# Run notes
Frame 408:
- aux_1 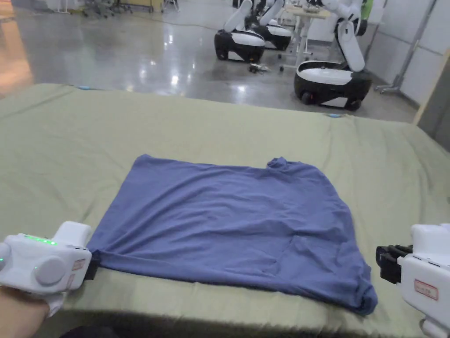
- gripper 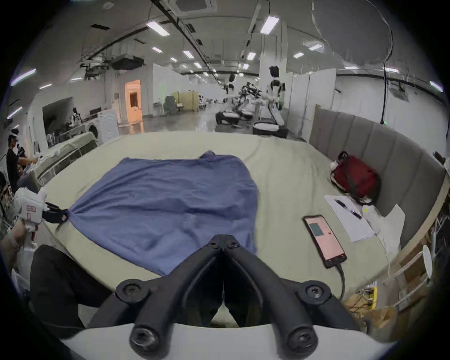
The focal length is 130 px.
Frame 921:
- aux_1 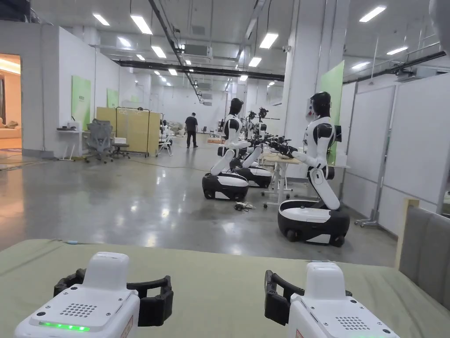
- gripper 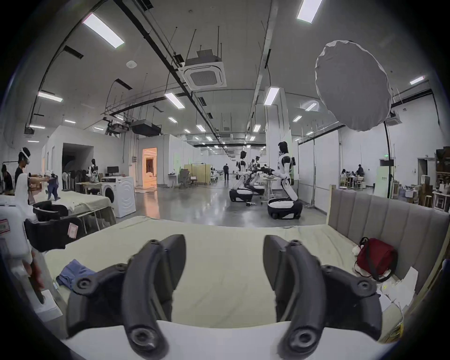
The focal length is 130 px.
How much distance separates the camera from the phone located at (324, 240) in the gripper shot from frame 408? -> approx. 255mm
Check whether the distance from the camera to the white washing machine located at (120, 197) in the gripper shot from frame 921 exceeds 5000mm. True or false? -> false
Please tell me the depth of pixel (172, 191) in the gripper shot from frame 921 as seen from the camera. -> approx. 6010mm
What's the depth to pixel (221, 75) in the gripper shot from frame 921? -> approx. 2545mm
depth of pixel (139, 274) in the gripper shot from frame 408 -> approx. 187mm
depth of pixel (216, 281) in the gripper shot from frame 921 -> approx. 483mm
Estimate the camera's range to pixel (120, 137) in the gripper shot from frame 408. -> approx. 1044mm
